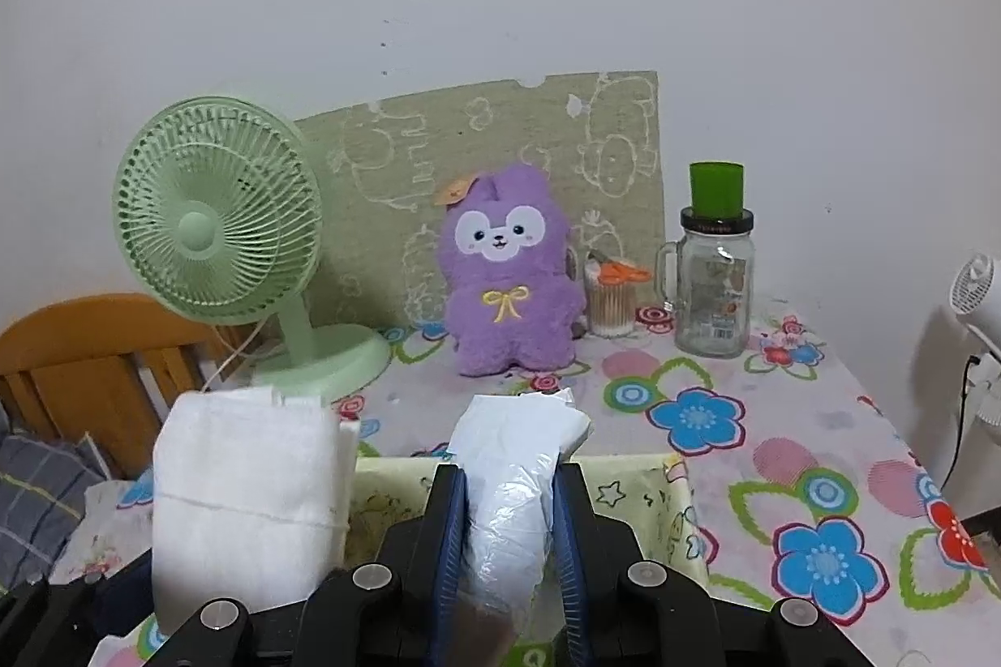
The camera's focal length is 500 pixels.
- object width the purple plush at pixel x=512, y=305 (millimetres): 120
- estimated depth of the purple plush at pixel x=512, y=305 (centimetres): 46.6
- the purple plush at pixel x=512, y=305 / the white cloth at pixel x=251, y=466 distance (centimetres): 35.5
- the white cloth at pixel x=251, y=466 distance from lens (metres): 0.129
